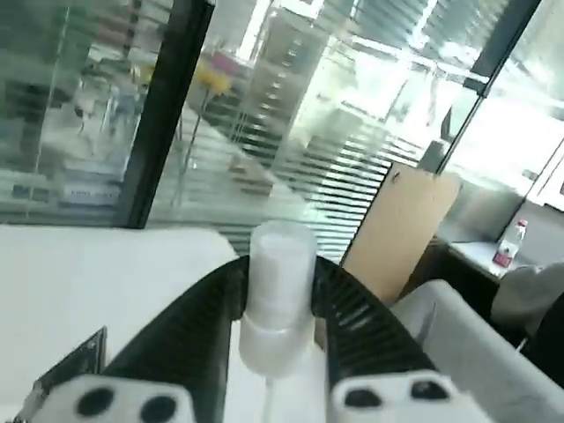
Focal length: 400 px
Please compute the straight-line distance between point x=463, y=82 and point x=398, y=129. Report lengths in inches. Roughly is fine.
Answer: Around 10 inches
Distance of point x=333, y=167 from the lens, in inches? Roughly is fine.
Answer: Around 40 inches
dist point x=500, y=117 to point x=131, y=149, in inches? Roughly is fine.
Answer: Around 48 inches
